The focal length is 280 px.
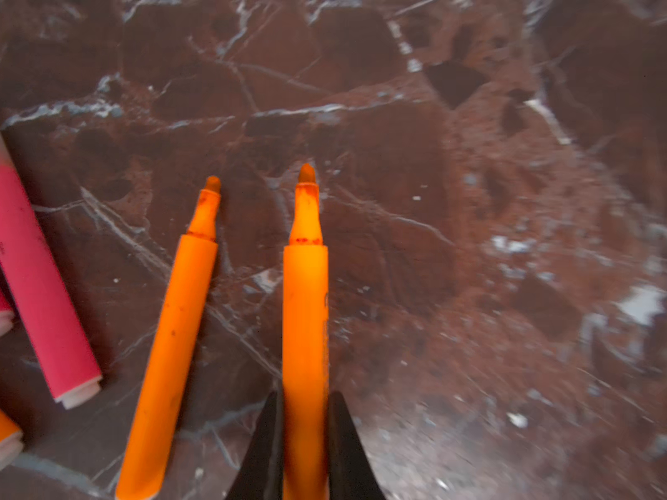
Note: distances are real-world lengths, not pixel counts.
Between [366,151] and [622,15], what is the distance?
0.494 feet

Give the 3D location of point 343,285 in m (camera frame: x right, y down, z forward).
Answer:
(0.004, 0.015, 0.126)

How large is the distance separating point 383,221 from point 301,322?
0.066 meters

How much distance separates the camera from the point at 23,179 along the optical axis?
11.3cm

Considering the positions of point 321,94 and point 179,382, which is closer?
point 179,382

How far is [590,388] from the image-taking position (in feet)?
0.446

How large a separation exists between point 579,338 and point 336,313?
11.1 centimetres

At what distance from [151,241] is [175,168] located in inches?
1.27

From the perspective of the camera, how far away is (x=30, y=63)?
118 millimetres

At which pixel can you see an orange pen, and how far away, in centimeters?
(305, 299), 8.5 centimeters

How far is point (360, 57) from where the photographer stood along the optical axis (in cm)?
13.8

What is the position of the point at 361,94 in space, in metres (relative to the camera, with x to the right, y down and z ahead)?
(0.013, -0.070, 0.136)

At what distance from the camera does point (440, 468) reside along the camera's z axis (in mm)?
124

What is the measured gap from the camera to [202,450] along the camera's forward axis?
0.112m

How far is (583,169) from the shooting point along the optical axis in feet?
0.480

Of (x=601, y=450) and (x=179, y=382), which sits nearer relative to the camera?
(x=179, y=382)

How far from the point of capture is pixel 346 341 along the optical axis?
0.407 ft
